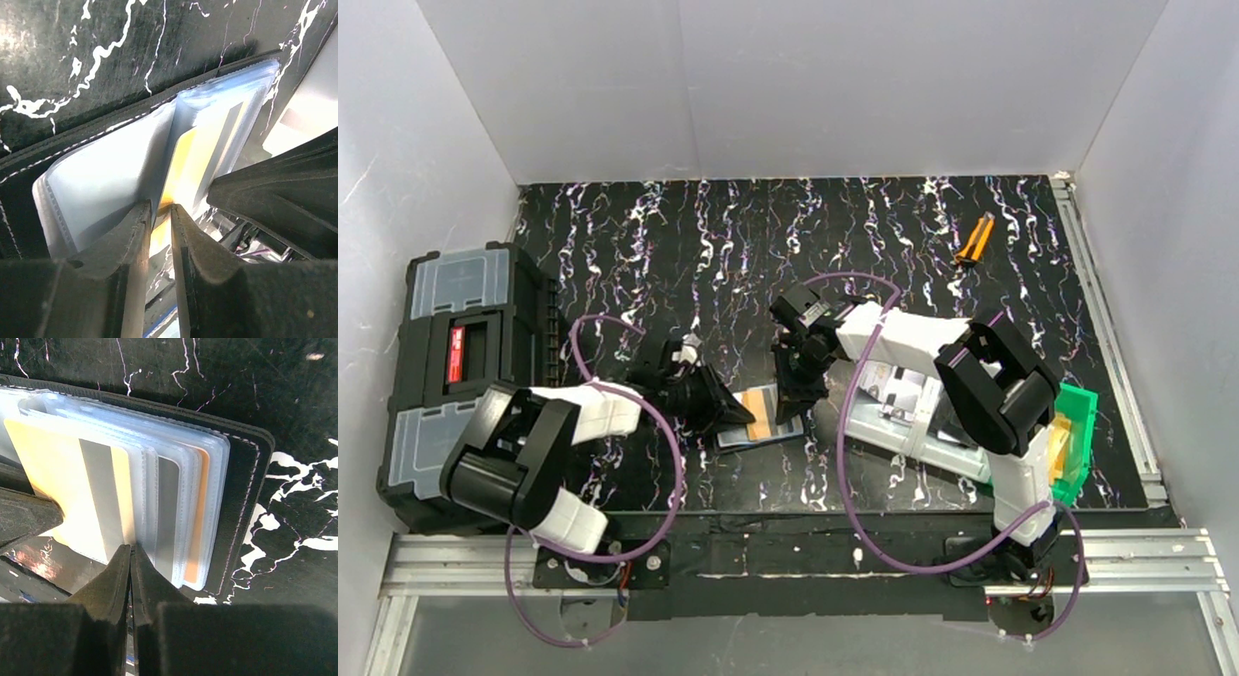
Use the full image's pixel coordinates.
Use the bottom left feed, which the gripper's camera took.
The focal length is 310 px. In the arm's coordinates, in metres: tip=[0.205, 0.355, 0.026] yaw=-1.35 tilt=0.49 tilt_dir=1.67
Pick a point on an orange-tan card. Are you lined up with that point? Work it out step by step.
Orange-tan card: at (53, 472)
Spot straight below the gripper: (142, 530)
Error right in the image ≈ -0.034 m
Error up in the image ≈ 0.038 m
Image right, in the arm's axes = (cos(yaw), sin(yaw)) = (cos(-1.35), sin(-1.35)) = (0.219, -0.976)
Image up, in the arm's axes = (-sin(yaw), cos(yaw)) = (0.976, 0.219)
Move = error right * image right + error up * image up = -0.034 * (0.219, -0.976) + 0.038 * (0.976, 0.219) = (0.030, 0.042) m
Target = tip + move = (0.205, 0.355) + (0.030, 0.042) = (0.235, 0.397) m
Length of the move = sqrt(0.030^2 + 0.042^2) = 0.052 m
Lined up (within 0.02 m)? 0.052 >= 0.02, so no
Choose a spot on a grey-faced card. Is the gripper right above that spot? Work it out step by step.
Grey-faced card: at (167, 507)
Spot straight below the gripper: (142, 530)
Error right in the image ≈ 0.017 m
Error up in the image ≈ 0.040 m
Image right, in the arm's axes = (cos(yaw), sin(yaw)) = (cos(-1.35), sin(-1.35)) = (0.219, -0.976)
Image up, in the arm's axes = (-sin(yaw), cos(yaw)) = (0.976, 0.219)
Move = error right * image right + error up * image up = 0.017 * (0.219, -0.976) + 0.040 * (0.976, 0.219) = (0.043, -0.008) m
Target = tip + move = (0.205, 0.355) + (0.043, -0.008) = (0.248, 0.347) m
Length of the move = sqrt(0.043^2 + (-0.008)^2) = 0.044 m
Lined up (within 0.02 m)? 0.044 >= 0.02, so no
